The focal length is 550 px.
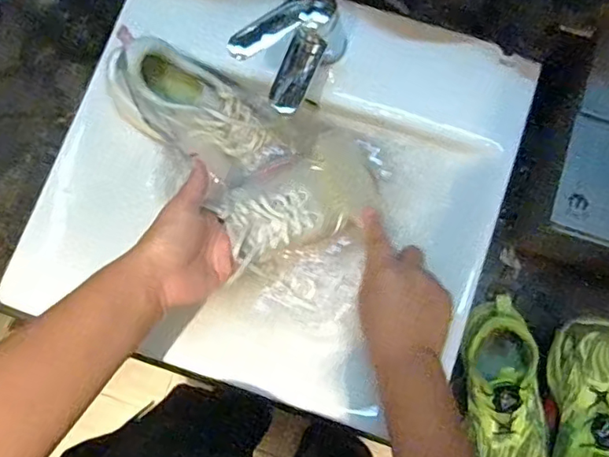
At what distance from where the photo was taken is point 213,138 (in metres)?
0.576

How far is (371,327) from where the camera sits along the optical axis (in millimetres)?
482

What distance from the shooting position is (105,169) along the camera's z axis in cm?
60.5

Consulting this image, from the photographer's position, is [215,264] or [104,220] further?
[104,220]

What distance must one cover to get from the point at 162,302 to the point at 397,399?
20.7cm

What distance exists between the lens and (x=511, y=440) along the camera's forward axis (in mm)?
568

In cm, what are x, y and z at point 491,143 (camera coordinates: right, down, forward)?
(19.6, -8.8, 55.9)

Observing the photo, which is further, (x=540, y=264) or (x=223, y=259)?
(x=540, y=264)

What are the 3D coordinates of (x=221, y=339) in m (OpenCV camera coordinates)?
(-0.083, 0.112, 0.556)

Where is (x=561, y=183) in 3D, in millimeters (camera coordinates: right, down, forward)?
(257, -44, 530)

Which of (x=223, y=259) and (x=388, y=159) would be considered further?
(x=388, y=159)

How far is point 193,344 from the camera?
548mm

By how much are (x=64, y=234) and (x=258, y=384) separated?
25.9 centimetres

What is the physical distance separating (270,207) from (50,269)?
0.245 meters

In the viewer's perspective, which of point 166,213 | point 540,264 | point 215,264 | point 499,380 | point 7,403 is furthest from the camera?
point 540,264

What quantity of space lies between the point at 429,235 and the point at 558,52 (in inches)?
10.17

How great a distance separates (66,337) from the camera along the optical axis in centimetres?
39.6

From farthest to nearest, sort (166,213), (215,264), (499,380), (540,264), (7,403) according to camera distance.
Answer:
(540,264), (499,380), (215,264), (166,213), (7,403)

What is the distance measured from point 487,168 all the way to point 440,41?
15.0cm

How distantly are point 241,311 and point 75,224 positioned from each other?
0.200 meters

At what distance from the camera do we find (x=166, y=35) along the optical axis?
1.948ft

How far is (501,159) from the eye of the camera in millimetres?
552

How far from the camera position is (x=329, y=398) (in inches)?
20.86
